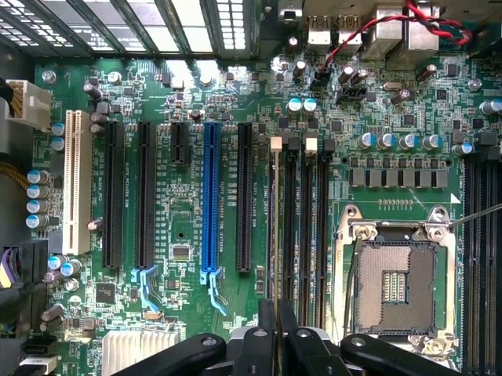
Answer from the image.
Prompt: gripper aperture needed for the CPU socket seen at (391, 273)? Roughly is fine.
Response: 5 centimeters

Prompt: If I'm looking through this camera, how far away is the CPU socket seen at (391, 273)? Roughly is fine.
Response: 19 centimeters

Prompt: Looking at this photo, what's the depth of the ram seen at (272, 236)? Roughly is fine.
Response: 19 centimeters

